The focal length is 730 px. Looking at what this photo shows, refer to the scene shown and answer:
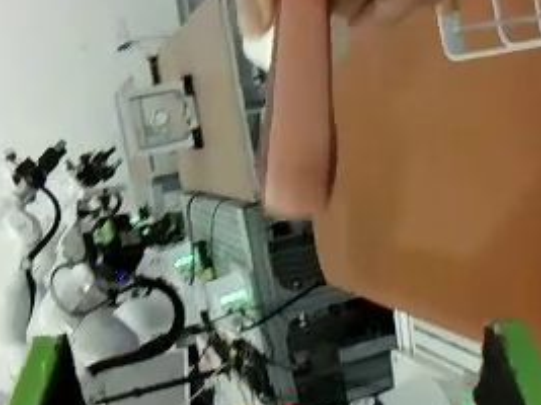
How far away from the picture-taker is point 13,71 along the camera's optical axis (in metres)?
5.515

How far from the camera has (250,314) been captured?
2080 mm

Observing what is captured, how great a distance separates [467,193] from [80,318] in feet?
2.228

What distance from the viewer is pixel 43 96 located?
18.427ft

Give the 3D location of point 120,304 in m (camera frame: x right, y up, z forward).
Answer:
(-0.245, -0.168, 1.174)

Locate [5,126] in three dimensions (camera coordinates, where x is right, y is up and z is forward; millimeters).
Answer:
(-2108, 588, 5530)

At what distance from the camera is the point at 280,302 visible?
2.094m

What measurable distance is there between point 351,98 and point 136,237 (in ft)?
1.266

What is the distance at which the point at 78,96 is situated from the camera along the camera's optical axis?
5.710m

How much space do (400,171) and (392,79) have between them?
10.7cm

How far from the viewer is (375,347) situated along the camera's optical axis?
2.462 m

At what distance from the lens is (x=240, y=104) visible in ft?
6.708

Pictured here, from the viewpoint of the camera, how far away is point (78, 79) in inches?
224.42

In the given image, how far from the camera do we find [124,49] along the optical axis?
19.060ft

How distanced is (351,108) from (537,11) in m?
0.405

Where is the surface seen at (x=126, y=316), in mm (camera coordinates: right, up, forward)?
(-235, -188, 1173)
